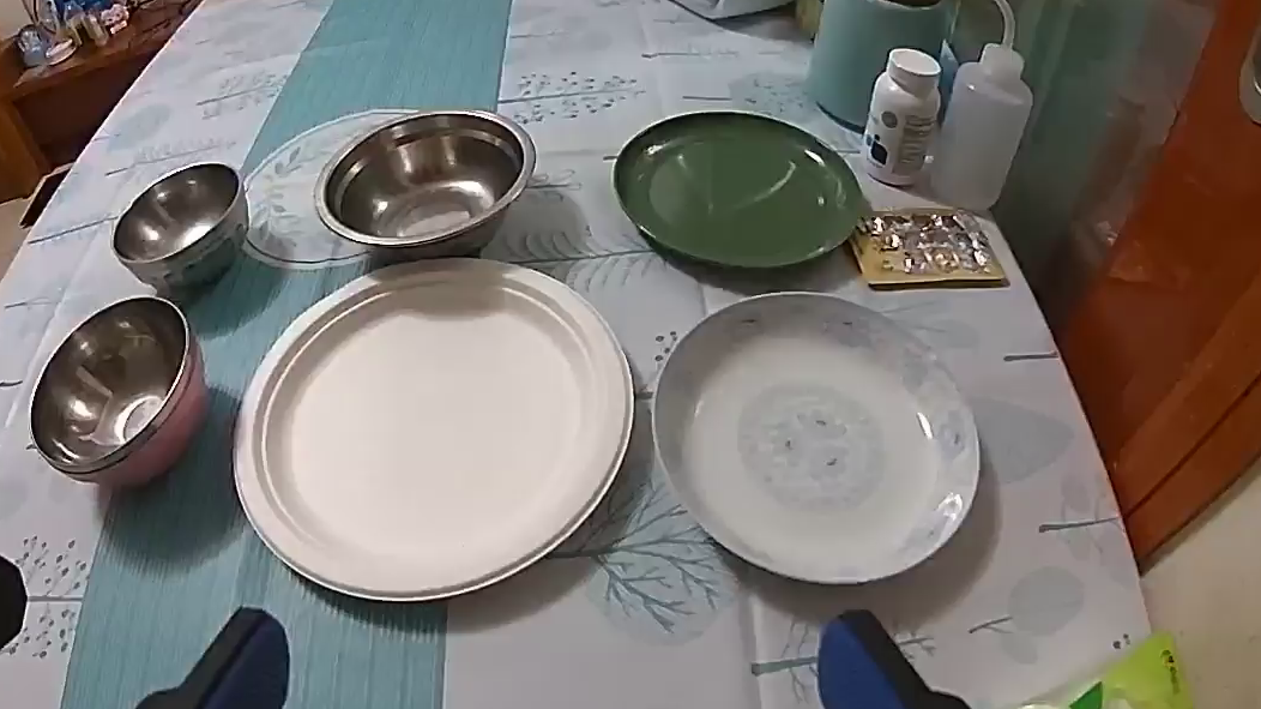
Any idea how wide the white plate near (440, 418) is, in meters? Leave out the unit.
0.228
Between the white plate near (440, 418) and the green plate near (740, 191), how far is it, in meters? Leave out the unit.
0.270
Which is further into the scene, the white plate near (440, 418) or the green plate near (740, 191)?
green plate
